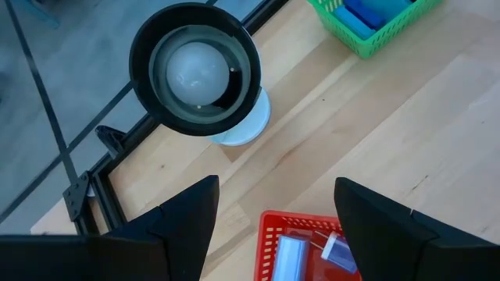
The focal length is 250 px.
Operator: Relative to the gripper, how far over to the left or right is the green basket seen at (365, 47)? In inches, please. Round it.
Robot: My estimate is 5 in right.
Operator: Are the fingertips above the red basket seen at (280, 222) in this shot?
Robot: Yes.
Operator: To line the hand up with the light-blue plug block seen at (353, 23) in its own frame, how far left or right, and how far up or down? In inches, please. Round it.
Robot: It's 4 in right and 4 in up.
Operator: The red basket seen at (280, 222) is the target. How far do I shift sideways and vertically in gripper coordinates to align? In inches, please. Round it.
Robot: It's 1 in right and 5 in down.
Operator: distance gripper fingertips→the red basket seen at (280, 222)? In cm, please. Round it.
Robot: It's 18 cm.
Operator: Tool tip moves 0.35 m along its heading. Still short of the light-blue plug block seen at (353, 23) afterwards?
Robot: no
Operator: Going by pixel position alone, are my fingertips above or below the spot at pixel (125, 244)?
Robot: In the 2D image, the fingertips are above the spot at pixel (125, 244).
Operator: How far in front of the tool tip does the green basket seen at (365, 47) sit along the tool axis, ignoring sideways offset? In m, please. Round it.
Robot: 0.22 m ahead.
